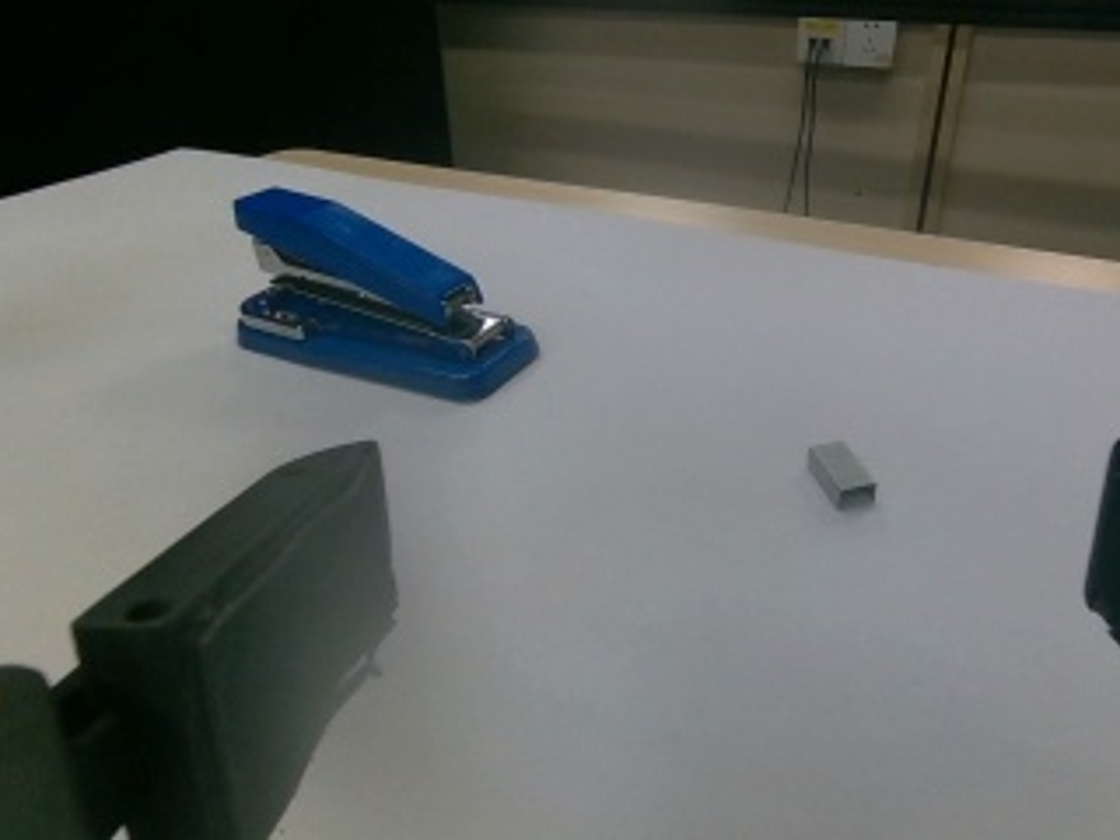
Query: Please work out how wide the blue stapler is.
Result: 0.059 metres.
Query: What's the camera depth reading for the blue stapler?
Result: 0.308 metres.
